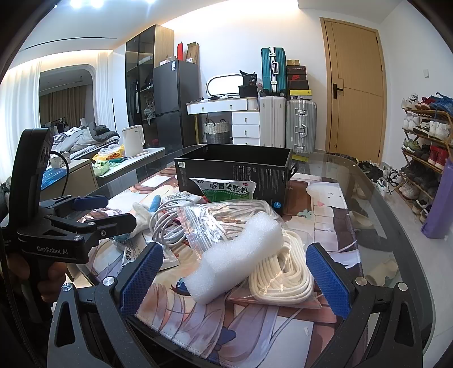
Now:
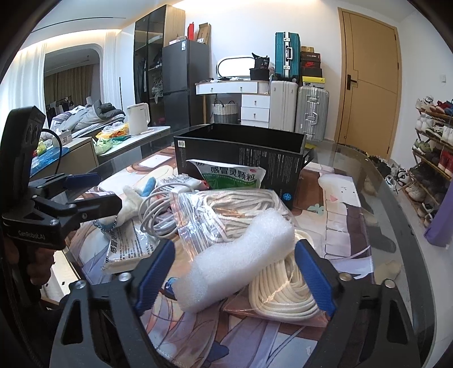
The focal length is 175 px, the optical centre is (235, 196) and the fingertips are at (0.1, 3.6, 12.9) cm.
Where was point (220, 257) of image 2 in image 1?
[223, 251]
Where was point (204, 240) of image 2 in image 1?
[209, 243]
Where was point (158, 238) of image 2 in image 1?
[167, 246]
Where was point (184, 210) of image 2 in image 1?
[189, 220]
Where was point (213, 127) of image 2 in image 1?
[208, 148]
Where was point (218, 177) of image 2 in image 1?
[216, 192]
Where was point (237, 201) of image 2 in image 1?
[234, 211]
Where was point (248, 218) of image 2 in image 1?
[244, 223]
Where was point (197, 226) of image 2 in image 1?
[202, 232]
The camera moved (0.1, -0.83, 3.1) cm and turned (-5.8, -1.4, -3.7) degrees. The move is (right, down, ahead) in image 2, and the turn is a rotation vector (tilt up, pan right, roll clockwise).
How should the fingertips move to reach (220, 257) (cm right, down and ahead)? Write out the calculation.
Match in image 1: (223, 251)
Lens distortion: small
Corrected for the turn = (223, 251) rotated by (5.8, 1.4, 3.7) degrees = (225, 231)
Disparity in y = 231 - 257 = -26 px
Pixels from centre = 231 - 196 = 35 px
Depth = (focal length · move down - pixels from centre · move ahead) / disparity = (175 · (-0.83) - 35 · 3.1) / (-26) = (-145.25 - 108.5) / (-26) = -253.75 / (-26) = 9.8 cm
Right of the camera ≈ -0.9 cm
Down from the camera ≈ 3.6 cm
From the fingertips = (right, down, depth) - fingertips = (-0.9, 3.6, 9.8) - (0.1, 3.6, 12.9) = (-1.0, 0.0, -3.1) cm
Is that point where the fingertips would close? maybe
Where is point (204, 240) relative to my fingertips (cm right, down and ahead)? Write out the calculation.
Match in image 1: (209, 243)
Lens distortion: small
Corrected for the turn = (209, 243) rotated by (5.8, 1.4, 3.7) degrees = (212, 223)
Disparity in y = 223 - 240 = -17 px
Pixels from centre = 223 - 196 = 27 px
Depth = (focal length · move down - pixels from centre · move ahead) / disparity = (175 · (-0.83) - 27 · 3.1) / (-17) = (-145.25 - 83.7) / (-17) = -228.95 / (-17) = 13.5 cm
Right of the camera ≈ -2.5 cm
Down from the camera ≈ 3.6 cm
From the fingertips = (right, down, depth) - fingertips = (-2.5, 3.6, 13.5) - (0.1, 3.6, 12.9) = (-2.6, 0.0, 0.6) cm
Is that point where the fingertips would close? maybe
